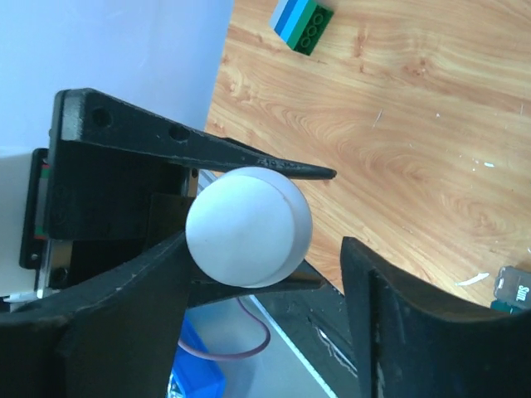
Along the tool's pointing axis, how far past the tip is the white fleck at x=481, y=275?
70 millimetres.
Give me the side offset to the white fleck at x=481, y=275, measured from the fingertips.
188 millimetres right.
